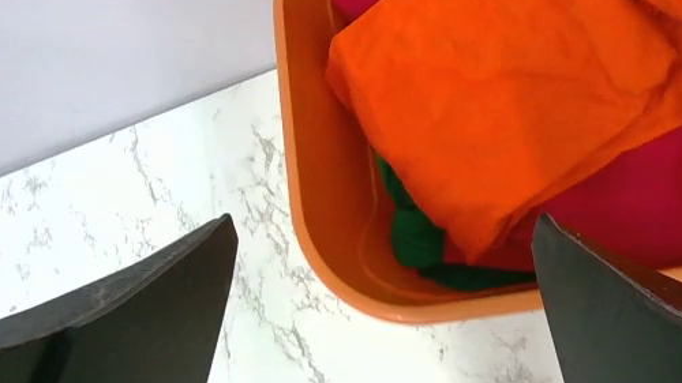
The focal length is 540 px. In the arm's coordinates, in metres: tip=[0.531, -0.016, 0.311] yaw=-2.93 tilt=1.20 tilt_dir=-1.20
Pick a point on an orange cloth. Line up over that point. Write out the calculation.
Orange cloth: pixel (544, 44)
Going straight down, the gripper lands at: (513, 286)
Error right in the image: about 0.042 m
Error up in the image: about 0.112 m
Image right, in the arm's axes = (cos(yaw), sin(yaw)) = (cos(-2.93), sin(-2.93)) = (-0.978, -0.210)
Image up, in the arm's axes = (-sin(yaw), cos(yaw)) = (0.210, -0.978)
Move = error right * image right + error up * image up = 0.042 * (-0.978, -0.210) + 0.112 * (0.210, -0.978) = (-0.018, -0.118) m
New position = tip + move = (0.531, -0.016) + (-0.018, -0.118) = (0.513, -0.134) m
Length of the move = sqrt((-0.018)^2 + (-0.118)^2) = 0.119 m
Lined up before the move (within 0.02 m)? 0.119 >= 0.02, so no
